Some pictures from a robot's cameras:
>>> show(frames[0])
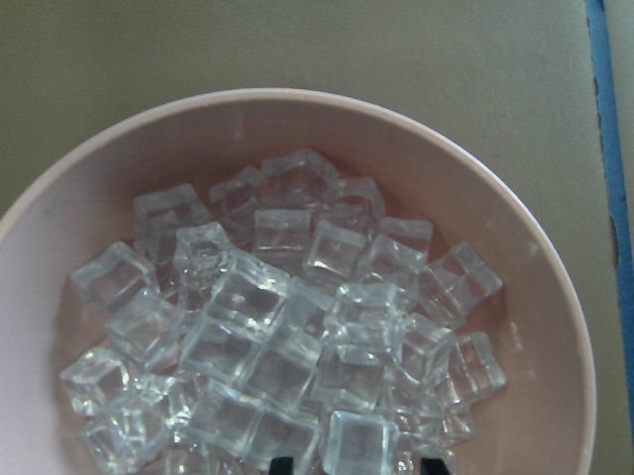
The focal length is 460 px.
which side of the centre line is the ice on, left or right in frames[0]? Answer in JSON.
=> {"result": "left"}
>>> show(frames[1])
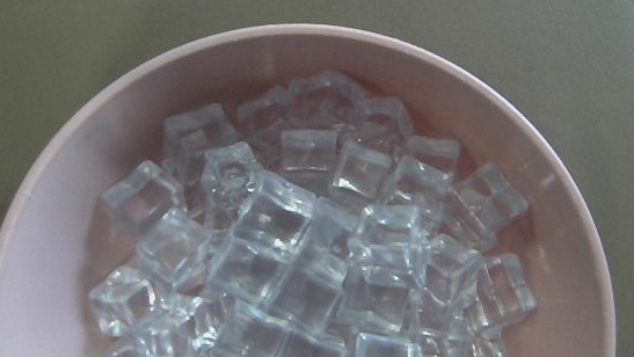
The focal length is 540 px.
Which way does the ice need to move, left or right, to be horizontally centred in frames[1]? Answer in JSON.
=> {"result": "right"}
